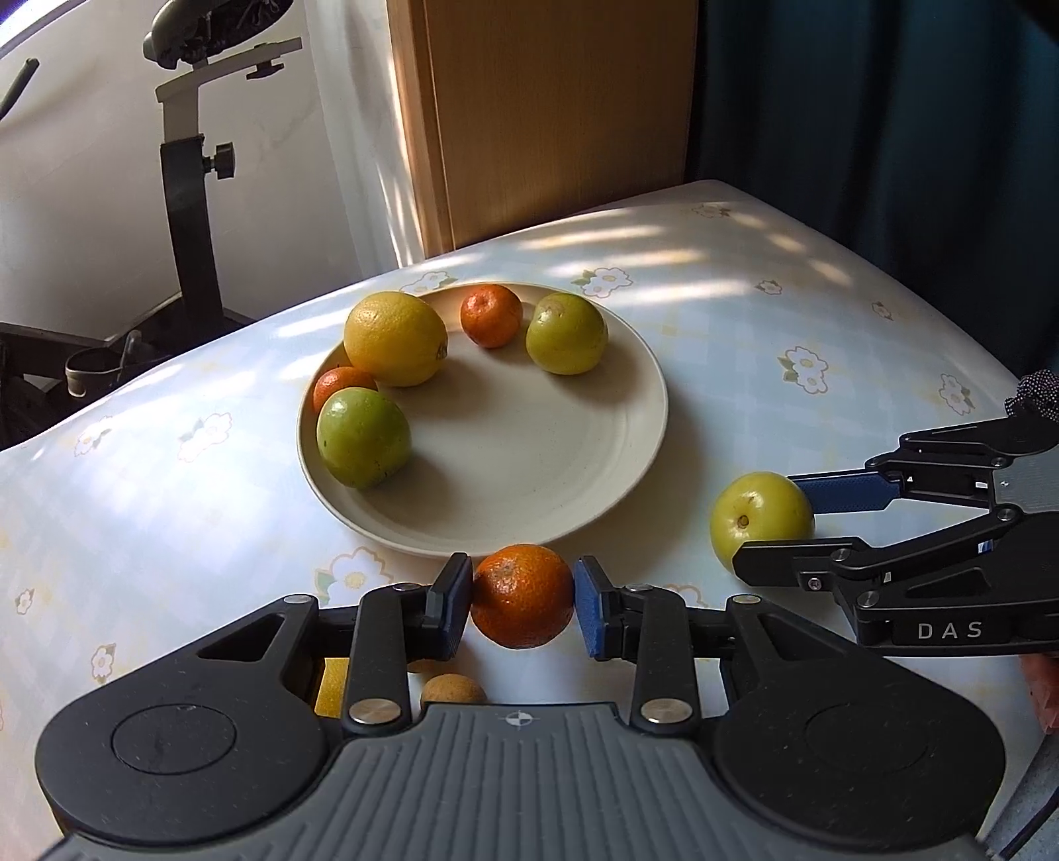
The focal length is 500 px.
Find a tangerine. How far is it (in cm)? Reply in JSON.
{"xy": [523, 587], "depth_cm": 14.6}
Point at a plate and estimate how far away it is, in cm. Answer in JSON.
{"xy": [520, 452], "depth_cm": 25.7}
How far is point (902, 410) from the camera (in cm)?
26.6
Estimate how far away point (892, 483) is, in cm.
16.4
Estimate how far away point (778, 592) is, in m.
0.20
